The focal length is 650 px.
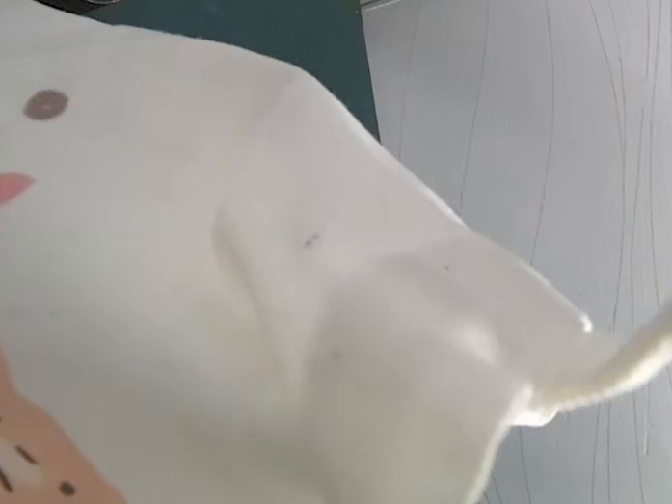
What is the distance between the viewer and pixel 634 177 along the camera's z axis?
0.676 metres

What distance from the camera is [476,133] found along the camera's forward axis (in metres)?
0.759

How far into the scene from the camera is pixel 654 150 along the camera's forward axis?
0.667 meters

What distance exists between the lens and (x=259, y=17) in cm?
54.4

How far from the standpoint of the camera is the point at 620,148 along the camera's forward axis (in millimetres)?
684

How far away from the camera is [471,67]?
76.6 cm

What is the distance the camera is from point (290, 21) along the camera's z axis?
592 millimetres

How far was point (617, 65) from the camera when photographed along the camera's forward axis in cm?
68.8

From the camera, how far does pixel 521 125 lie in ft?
2.414
